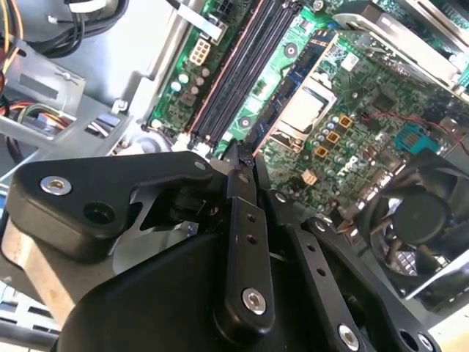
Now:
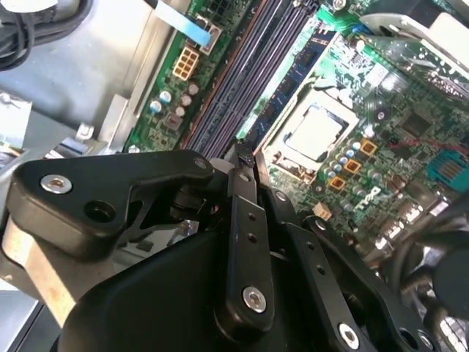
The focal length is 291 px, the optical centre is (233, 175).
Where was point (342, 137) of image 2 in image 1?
[324, 112]
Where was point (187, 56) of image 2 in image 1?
[201, 46]
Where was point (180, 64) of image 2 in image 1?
[196, 53]
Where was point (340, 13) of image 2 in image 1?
[319, 13]
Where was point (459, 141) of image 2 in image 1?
[419, 117]
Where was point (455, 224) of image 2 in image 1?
[412, 180]
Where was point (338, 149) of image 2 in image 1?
[321, 123]
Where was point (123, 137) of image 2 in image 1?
[147, 113]
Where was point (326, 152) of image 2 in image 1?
[311, 125]
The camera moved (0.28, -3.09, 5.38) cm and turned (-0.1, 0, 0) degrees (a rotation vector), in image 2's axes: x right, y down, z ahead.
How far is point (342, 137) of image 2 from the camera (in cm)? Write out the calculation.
Match in image 1: (324, 112)
Lens distortion: small
With the camera's turn undone = (324, 112) rotated by (0.1, 0, 0) degrees = (324, 111)
Parallax in y = 111 - 137 = -26 px
Pixels from centre = 111 - 175 = -64 px
Depth = (focal length × move down - pixels from centre × move ahead) / parallax = (291 × (-3.09) - (-64) × 5.38) / (-26) = (-899.19 - (-344.32)) / (-26) = -554.87 / (-26) = 21.3 cm
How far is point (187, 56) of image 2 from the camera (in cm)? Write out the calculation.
Match in image 1: (201, 46)
Lens distortion: small
With the camera's turn undone = (201, 46) rotated by (0.1, 0, 0) degrees = (201, 45)
Parallax in x = 201 - 187 = 14 px
Pixels from centre = 201 - 233 = -32 px
Depth = (focal length × move right - pixels from centre × move ahead) / parallax = (291 × 0.28 - (-32) × 5.38) / 14 = (81.48 - (-172.16)) / 14 = 253.64 / 14 = 18.1 cm
